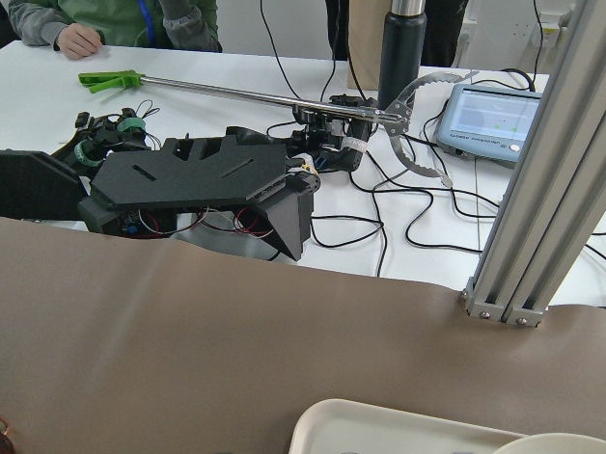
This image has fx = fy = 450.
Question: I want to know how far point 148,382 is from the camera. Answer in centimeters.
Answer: I'd say 39.8 cm.

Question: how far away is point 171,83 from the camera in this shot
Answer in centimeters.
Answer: Its depth is about 93.3 cm.

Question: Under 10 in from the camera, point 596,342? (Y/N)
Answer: N.

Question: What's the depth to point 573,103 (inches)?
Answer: The camera is 10.4 in from point 573,103.

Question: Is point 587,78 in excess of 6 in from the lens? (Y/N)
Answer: Y.

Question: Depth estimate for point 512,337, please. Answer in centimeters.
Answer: Close to 40.8 cm.

